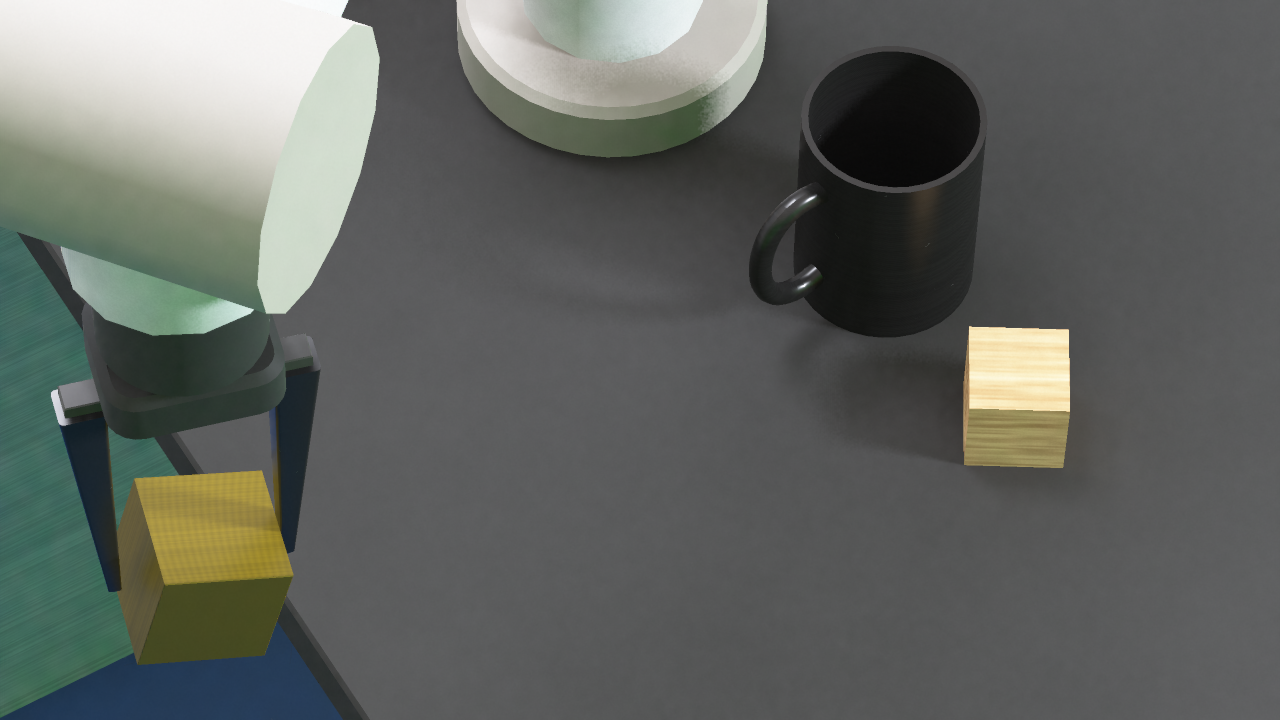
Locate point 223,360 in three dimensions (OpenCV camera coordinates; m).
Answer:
(-0.149, 0.000, 2.039)

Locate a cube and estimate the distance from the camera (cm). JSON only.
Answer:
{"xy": [201, 567], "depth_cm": 215.8}

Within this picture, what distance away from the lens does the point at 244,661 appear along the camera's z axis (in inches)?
128.93

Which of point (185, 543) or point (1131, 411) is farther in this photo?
point (1131, 411)

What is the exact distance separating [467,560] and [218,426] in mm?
128

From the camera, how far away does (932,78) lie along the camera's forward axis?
96.28 inches

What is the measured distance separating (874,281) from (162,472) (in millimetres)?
803

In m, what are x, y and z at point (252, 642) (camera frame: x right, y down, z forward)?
(-0.149, 0.109, 2.195)

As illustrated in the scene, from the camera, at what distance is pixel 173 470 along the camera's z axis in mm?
3159

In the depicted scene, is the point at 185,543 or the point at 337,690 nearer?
the point at 185,543

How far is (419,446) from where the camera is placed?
2443 millimetres

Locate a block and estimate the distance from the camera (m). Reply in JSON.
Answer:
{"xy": [1016, 397], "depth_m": 2.409}

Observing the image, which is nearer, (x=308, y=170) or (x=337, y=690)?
(x=308, y=170)

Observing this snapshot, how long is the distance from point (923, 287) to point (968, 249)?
0.088ft

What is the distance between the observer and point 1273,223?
2517 mm

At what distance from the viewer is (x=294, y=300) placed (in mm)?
1982

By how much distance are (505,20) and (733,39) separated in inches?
4.01

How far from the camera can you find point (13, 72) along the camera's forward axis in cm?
193.0

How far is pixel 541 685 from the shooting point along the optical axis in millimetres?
2374
